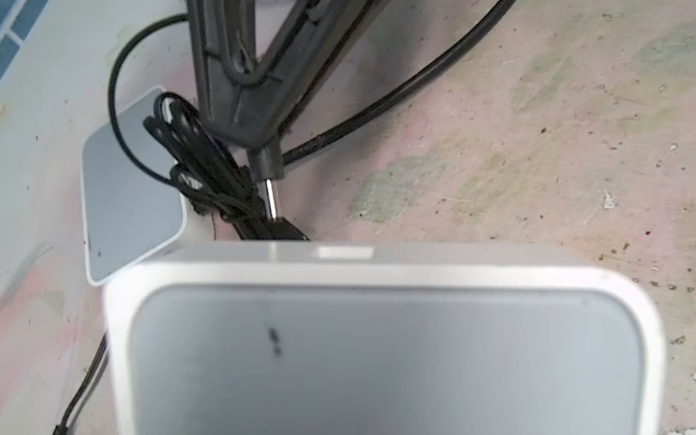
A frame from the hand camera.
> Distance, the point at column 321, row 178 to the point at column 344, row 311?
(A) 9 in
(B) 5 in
(A)
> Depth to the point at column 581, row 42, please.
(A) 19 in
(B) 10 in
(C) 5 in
(B)
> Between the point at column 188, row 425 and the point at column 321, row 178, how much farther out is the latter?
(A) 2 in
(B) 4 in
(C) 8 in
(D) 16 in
(C)
